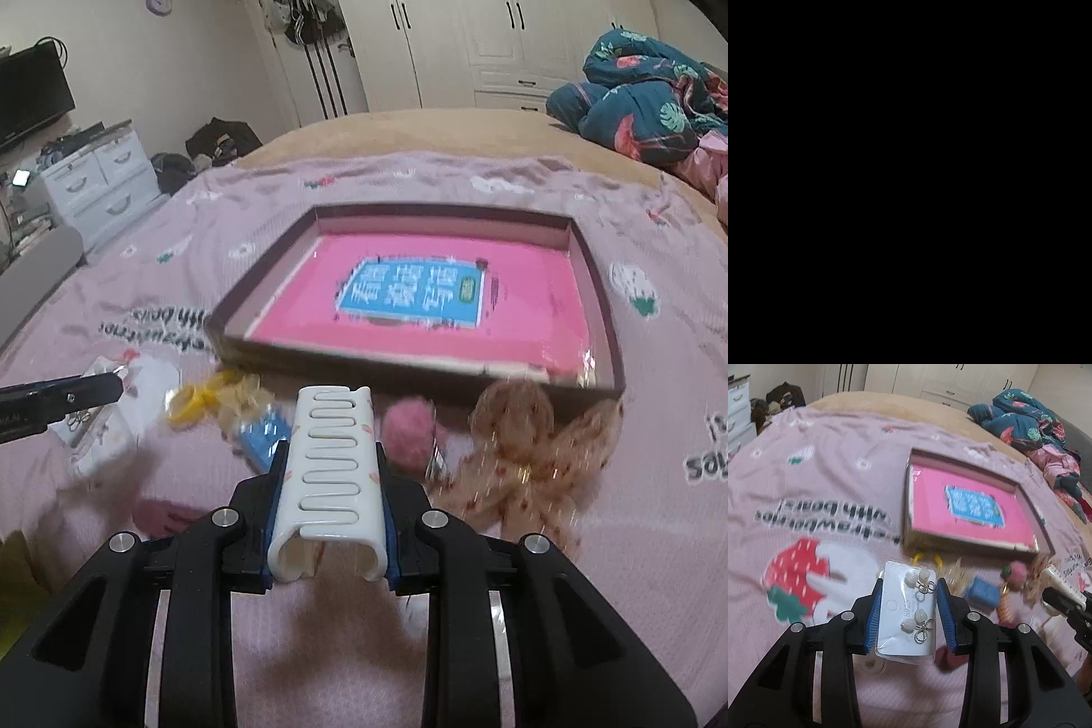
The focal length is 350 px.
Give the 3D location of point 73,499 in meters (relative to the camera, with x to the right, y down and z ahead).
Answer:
(-0.230, 0.110, 0.187)

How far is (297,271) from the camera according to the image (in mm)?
356

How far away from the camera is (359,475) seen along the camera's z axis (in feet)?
0.28

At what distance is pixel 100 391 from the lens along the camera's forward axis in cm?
15.5

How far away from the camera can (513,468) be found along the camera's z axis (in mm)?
155

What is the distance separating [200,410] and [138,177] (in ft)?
5.11

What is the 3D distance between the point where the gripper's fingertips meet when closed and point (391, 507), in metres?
0.05

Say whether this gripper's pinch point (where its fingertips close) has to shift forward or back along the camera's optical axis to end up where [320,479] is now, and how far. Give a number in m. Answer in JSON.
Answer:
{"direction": "back", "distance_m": 0.044}

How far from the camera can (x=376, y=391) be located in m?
0.23

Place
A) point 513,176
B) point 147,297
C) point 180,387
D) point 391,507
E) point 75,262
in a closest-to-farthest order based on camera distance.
point 391,507
point 180,387
point 147,297
point 513,176
point 75,262

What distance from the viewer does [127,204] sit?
1135mm

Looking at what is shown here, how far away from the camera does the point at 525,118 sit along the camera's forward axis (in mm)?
994

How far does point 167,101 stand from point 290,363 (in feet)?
7.94

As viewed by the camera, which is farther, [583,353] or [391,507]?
[583,353]

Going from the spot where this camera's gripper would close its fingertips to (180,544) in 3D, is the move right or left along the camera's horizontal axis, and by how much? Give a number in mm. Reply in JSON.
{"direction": "left", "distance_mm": 27}

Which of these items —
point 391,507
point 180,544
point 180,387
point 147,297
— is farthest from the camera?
point 147,297

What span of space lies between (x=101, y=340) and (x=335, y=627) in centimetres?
40.5

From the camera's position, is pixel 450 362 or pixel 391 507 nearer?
pixel 391 507

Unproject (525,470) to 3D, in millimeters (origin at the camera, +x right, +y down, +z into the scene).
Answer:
(84, 54, 159)

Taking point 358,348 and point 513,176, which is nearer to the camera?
point 358,348

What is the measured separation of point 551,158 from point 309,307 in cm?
52.3

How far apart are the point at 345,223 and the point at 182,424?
28.8 cm

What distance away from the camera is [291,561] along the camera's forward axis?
0.240ft

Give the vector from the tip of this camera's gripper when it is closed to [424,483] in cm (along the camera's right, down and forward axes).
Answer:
(4.7, 2.9, 5.6)

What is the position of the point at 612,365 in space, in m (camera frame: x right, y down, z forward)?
(0.162, 0.001, 0.181)

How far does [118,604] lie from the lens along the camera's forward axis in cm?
3.9
